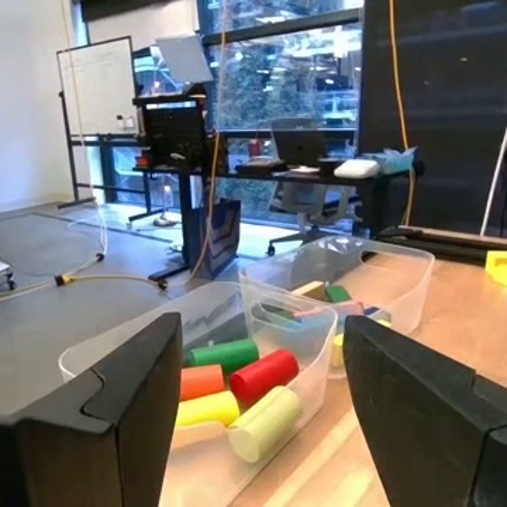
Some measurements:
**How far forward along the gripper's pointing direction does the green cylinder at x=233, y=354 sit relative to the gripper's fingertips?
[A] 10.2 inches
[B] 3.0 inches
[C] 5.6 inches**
A

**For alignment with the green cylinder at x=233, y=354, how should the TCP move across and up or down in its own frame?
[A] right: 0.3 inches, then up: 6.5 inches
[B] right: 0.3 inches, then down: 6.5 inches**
B

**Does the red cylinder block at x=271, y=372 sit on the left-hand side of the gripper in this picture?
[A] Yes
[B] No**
B

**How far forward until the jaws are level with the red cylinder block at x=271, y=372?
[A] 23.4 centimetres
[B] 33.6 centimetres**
A

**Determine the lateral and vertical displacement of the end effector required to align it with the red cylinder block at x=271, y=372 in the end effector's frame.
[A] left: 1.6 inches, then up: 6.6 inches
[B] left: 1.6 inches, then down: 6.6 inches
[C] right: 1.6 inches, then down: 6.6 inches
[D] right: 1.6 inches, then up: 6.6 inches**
C

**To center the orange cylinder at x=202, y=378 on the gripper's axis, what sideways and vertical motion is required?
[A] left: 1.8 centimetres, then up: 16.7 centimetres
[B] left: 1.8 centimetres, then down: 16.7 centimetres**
B

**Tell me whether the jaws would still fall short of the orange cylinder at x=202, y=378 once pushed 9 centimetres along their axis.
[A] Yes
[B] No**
A

